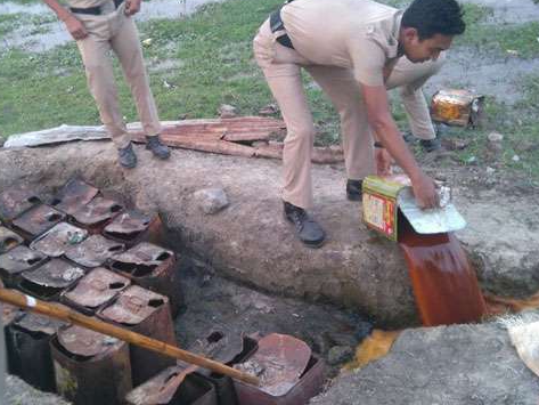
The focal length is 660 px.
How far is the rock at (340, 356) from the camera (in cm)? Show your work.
Edge pixels: (327, 355), (352, 355)
True span ≈ 16.4 cm
Apparent span = 352 - 327 = 25 px
Distance = focal length × true span / apparent span = 660 × 16.4 / 25 = 433.0 cm
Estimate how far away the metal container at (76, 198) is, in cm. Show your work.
Edge pixels: (57, 209), (89, 183)
True span ≈ 32.9 cm
Apparent span = √((89 - 57)² + (209 - 183)²) = 41 px
Distance = focal length × true span / apparent span = 660 × 32.9 / 41 = 529.6 cm
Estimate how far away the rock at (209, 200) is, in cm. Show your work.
Edge pixels: (193, 200), (229, 200)
True span ≈ 27.1 cm
Apparent span = 229 - 193 = 36 px
Distance = focal length × true span / apparent span = 660 × 27.1 / 36 = 496.8 cm
